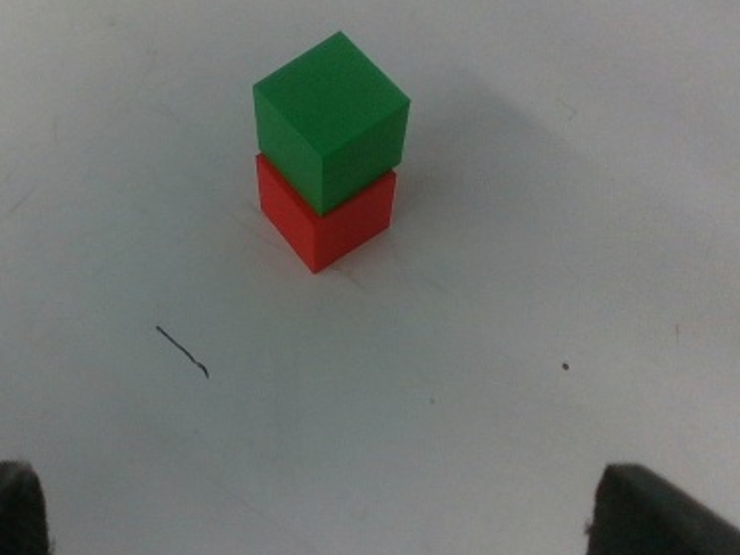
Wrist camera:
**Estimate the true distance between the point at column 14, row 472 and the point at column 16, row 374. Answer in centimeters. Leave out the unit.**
34.8

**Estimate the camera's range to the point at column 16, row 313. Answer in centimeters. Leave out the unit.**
44.2

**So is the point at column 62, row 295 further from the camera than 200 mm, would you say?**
Yes.

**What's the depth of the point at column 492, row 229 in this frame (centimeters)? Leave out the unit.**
48.5

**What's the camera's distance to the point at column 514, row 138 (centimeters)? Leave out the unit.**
51.4

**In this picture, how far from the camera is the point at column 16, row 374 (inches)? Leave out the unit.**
16.8

